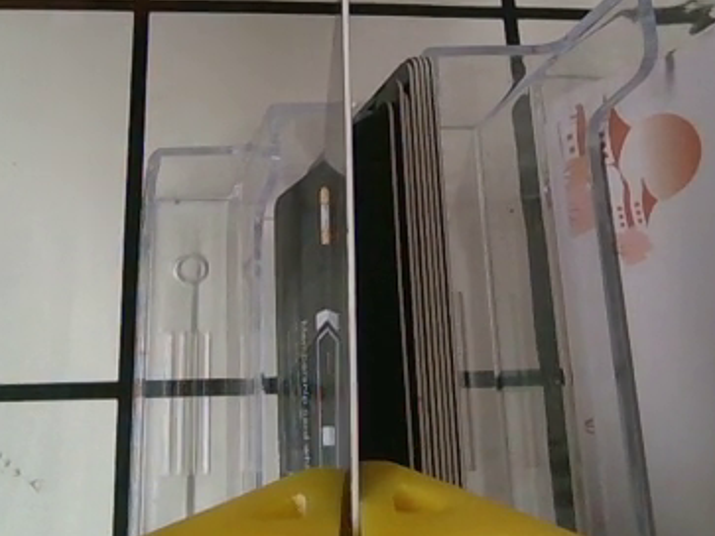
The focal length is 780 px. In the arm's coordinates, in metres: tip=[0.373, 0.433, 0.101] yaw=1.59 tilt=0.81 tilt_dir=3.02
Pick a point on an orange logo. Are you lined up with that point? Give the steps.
Orange logo: at (662, 156)
Where the gripper would land, going straight down: (294, 502)
Gap right in the picture ≈ 0.045 m
Gap up in the picture ≈ 0.047 m
Picture right, in the arm's axes = (cos(yaw), sin(yaw)) = (cos(1.59), sin(1.59)) = (-0.019, 1.000)
Picture up, in the arm's axes = (-sin(yaw), cos(yaw)) = (-1.000, -0.019)
Move = gap right · picture right + gap up · picture up = 0.045 · (-0.019, 1.000) + 0.047 · (-1.000, -0.019) = (-0.048, 0.044) m
Target = tip + move = (0.373, 0.433) + (-0.048, 0.044) = (0.325, 0.477) m
Length of the move = √((-0.048)² + 0.044²) = 0.065 m
Lined up (within 0.02 m)? 0.065 ≥ 0.02, so no
